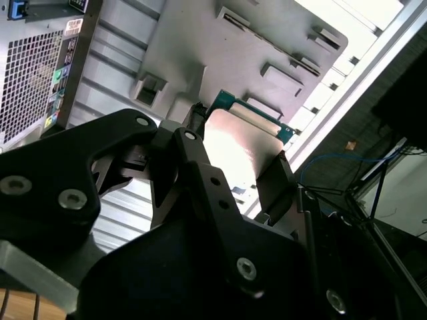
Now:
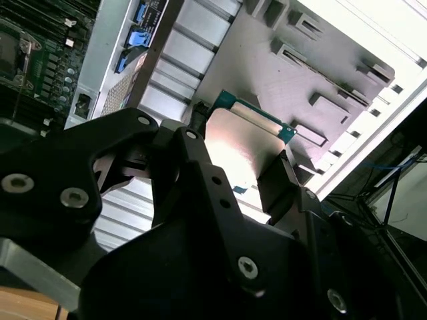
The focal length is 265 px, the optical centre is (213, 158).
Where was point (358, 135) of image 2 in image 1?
[317, 110]
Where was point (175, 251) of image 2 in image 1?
on the gripper
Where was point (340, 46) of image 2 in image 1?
[287, 11]
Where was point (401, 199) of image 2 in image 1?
[389, 193]
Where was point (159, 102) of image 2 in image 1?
[104, 75]
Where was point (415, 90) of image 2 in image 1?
[372, 61]
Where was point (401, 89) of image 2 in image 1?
[358, 60]
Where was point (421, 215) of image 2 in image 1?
[411, 210]
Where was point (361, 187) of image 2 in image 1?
[350, 182]
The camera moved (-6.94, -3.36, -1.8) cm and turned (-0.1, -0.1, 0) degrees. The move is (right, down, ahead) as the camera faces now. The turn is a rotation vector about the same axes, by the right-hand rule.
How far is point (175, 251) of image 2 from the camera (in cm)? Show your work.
Same point in image 1: it moves with the camera, so can't triangulate
Estimated depth ~ 6.7 cm
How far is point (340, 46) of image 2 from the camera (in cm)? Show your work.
Same point in image 1: (287, 11)
Lens distortion: small
Corrected for the turn = (287, 11) rotated by (0.1, 0.1, 0) degrees = (288, 10)
Parallax in x = 288 - 340 = -52 px
Pixels from centre = 288 - 213 = 75 px
Depth = (focal length * move right - pixels from centre * move ahead) / parallax = (265 * (-6.94) - 75 * (-1.8)) / (-52) = (-1839.1 - (-135)) / (-52) = -1704.1 / (-52) = 32.8 cm
